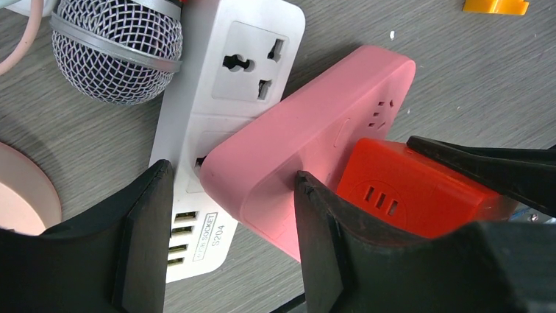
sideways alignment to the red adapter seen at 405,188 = 3.0 in right
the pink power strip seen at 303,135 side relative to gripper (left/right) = Right
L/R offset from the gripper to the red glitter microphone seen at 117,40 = 1.5 in left
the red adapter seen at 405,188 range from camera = 5.6 in
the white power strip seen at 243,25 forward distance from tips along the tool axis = 1.2 in
